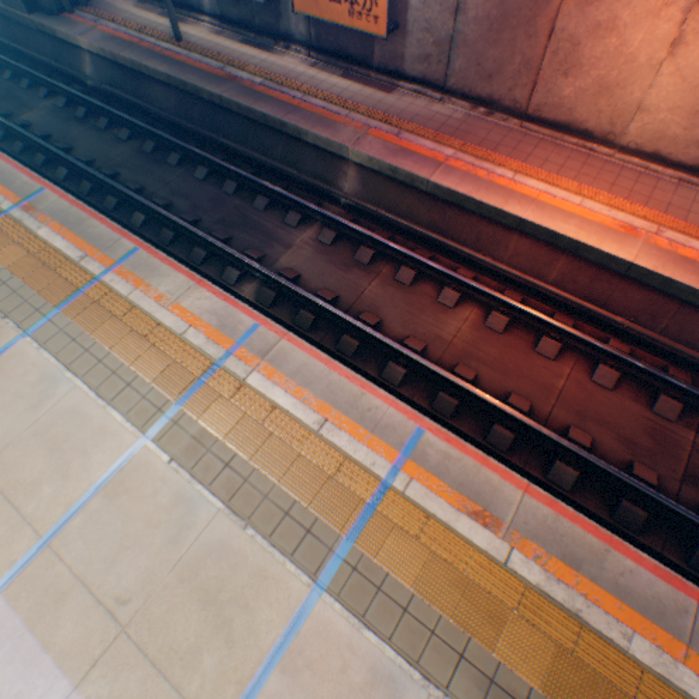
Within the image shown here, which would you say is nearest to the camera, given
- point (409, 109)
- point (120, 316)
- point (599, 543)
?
point (599, 543)

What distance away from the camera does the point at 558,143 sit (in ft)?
31.2

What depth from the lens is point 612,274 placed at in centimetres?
825

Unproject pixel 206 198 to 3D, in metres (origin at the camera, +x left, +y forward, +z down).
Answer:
(3.51, 10.66, -3.73)

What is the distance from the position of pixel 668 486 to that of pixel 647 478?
0.41m

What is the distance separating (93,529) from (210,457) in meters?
1.58

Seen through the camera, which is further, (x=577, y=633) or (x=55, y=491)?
(x=55, y=491)

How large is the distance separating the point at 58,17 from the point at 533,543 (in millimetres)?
18964

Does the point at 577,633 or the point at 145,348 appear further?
the point at 145,348

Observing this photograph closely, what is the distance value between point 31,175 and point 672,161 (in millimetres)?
13284

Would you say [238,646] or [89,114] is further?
[89,114]

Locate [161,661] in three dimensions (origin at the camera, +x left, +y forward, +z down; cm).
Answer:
(202, 510, 330)

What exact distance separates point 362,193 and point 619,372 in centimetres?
633

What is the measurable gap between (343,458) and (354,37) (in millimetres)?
10176

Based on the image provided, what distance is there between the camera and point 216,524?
577cm

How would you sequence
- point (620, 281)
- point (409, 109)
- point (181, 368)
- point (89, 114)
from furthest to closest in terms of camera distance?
point (89, 114), point (409, 109), point (620, 281), point (181, 368)

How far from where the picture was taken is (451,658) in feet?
16.7

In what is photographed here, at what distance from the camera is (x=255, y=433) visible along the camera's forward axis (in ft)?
20.9

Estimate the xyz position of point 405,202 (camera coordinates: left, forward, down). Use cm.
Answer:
(-122, 972, -328)

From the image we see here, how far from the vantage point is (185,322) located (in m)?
7.33

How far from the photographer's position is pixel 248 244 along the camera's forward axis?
32.3 ft

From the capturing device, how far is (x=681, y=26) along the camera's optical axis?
280 inches

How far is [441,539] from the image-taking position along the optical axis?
5670 mm
